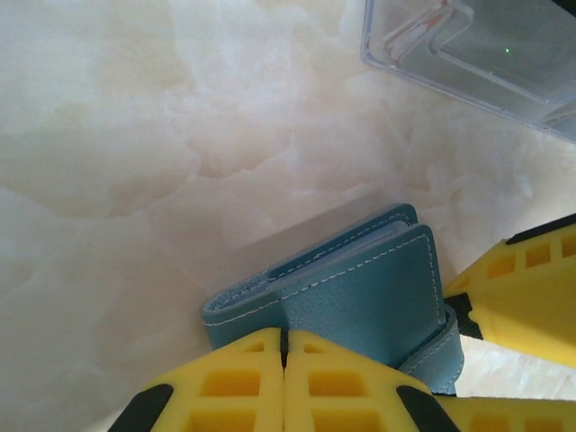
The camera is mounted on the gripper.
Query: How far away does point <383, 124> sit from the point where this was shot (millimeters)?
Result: 120 millimeters.
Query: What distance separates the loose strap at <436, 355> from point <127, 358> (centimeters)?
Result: 9.5 centimeters.
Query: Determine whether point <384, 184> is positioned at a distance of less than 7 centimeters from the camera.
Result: No.
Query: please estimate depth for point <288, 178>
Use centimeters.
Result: 10.5 centimeters.
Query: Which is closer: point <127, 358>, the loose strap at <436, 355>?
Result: Point <127, 358>.
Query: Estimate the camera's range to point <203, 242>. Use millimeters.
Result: 95 millimeters.
